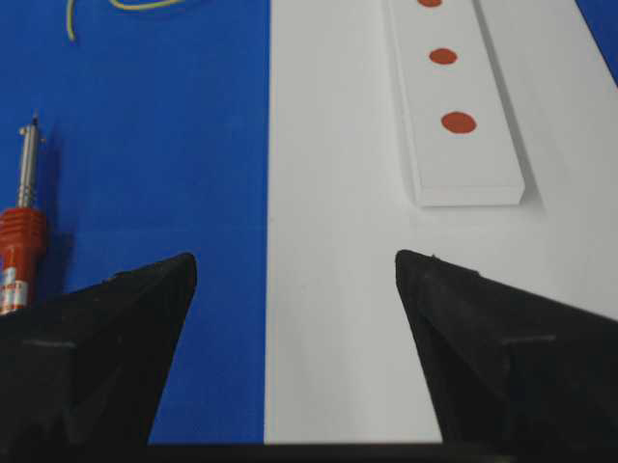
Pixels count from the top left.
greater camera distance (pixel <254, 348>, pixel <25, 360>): pixel <254, 348>
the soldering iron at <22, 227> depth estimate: 0.323 metres
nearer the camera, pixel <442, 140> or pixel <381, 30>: pixel <442, 140>
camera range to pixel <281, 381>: 0.287 metres
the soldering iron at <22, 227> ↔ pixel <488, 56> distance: 0.286 metres
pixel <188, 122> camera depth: 0.398 metres
